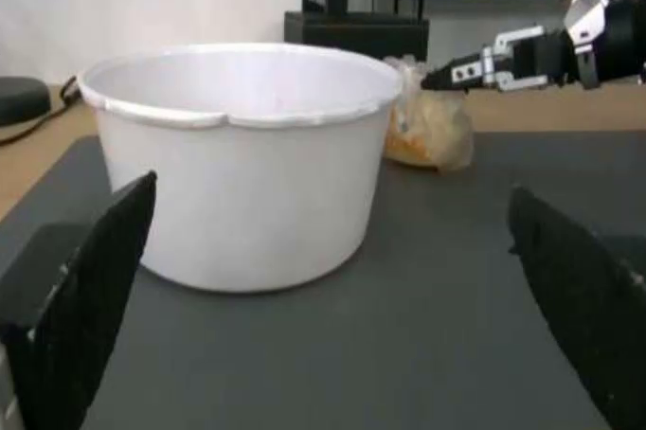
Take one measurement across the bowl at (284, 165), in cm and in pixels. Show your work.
Actual size ~ 17.2 cm
Opposite edges: (108, 173), (380, 162)
Size in the image = sqrt((380 - 108)**2 + (173 - 162)**2) = 272 px
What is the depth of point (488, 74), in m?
0.42
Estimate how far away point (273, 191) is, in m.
0.26
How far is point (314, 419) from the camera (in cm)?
21.0
